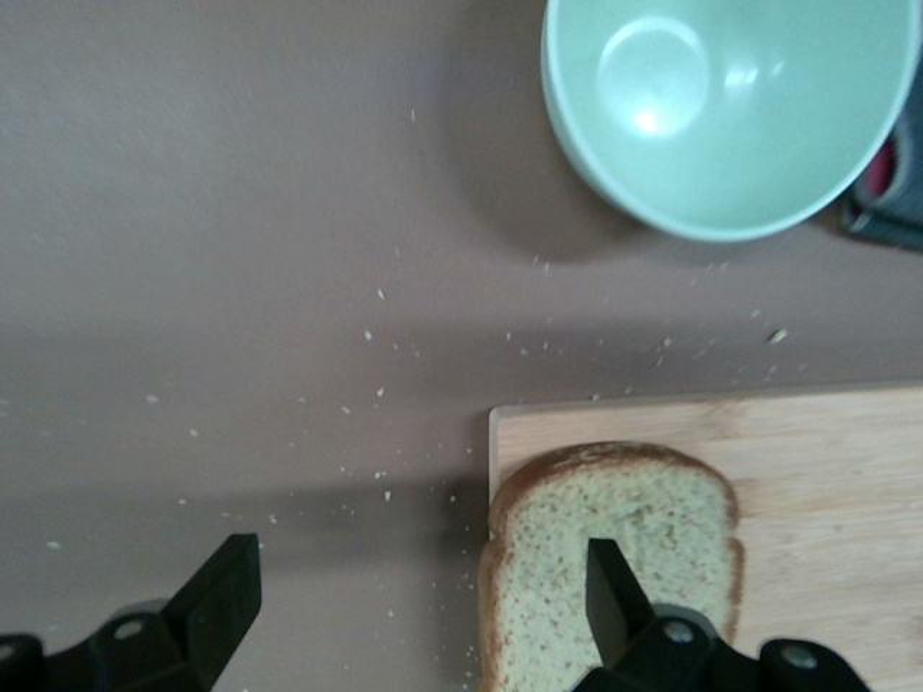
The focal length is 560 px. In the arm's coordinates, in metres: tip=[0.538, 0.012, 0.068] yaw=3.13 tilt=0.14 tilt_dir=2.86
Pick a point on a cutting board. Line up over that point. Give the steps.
Cutting board: at (809, 463)
Spot straight below the gripper: (414, 465)
Gap right in the image ≈ 0.173 m
Gap up in the image ≈ -0.005 m
Image right, in the arm's axes = (cos(yaw), sin(yaw)) = (cos(3.13), sin(3.13)) = (-1.000, 0.012)
Image up, in the arm's axes = (-sin(yaw), cos(yaw)) = (-0.012, -1.000)
Move = gap right × image right + gap up × image up = 0.173 × (-1.000, 0.012) + (-0.005) × (-0.012, -1.000) = (-0.173, 0.007) m
Target = tip + move = (0.538, 0.012) + (-0.173, 0.007) = (0.365, 0.019) m
Distance to move = √((-0.173)² + 0.007²) = 0.173 m
Lined up before the move (within 0.02 m)? 0.173 ≥ 0.02, so no
